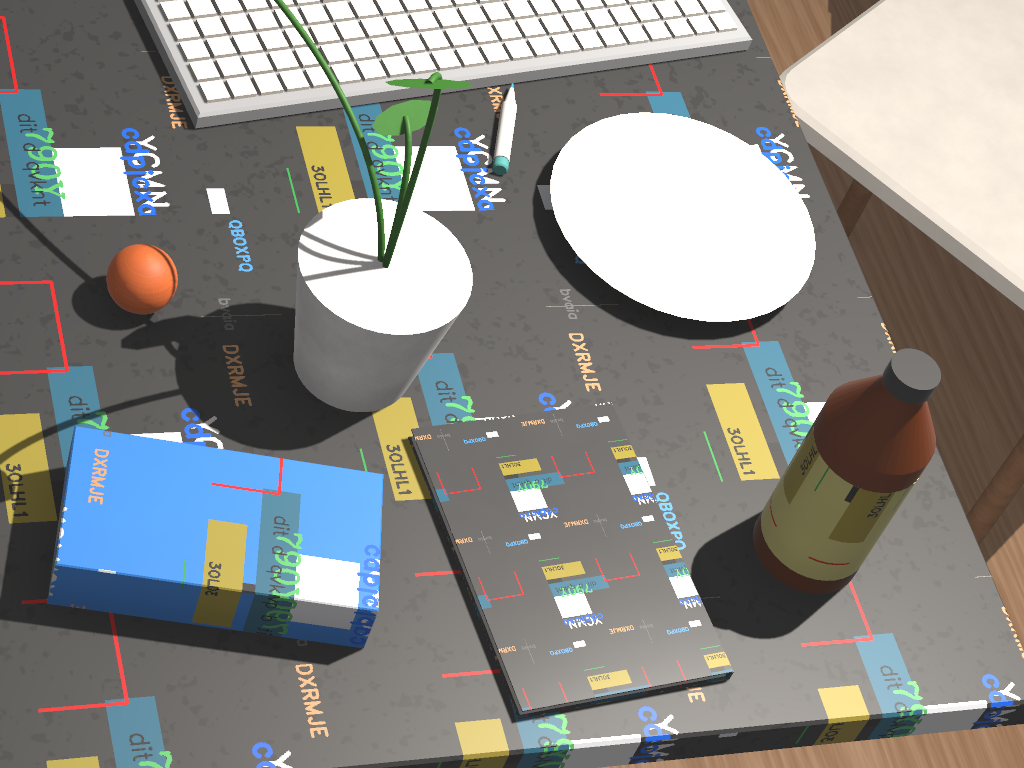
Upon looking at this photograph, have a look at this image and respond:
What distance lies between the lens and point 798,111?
2354mm

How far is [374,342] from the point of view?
1.408 meters

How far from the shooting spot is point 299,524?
1.368 meters

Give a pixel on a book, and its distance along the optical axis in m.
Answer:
(567, 559), 1.442 m

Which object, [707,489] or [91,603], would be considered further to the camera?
[707,489]

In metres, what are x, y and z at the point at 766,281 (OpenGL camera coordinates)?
(0.170, 0.069, -1.626)

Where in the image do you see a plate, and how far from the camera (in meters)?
[682, 217], 1.654 meters

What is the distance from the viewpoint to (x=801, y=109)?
2.354 metres

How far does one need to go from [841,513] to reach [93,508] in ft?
1.417

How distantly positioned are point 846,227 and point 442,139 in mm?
1350

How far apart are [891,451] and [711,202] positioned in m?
0.337

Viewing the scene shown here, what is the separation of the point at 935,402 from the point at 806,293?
119.7 centimetres

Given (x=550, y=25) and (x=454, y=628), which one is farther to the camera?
(x=550, y=25)

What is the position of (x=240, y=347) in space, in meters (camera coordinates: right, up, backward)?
(-0.166, 0.022, -1.488)

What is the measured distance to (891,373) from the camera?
1.369 metres

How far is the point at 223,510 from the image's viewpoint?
136.1cm

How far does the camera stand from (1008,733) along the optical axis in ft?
8.317

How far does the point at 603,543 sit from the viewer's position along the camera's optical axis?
145.6cm

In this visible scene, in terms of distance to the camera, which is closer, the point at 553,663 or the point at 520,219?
the point at 553,663
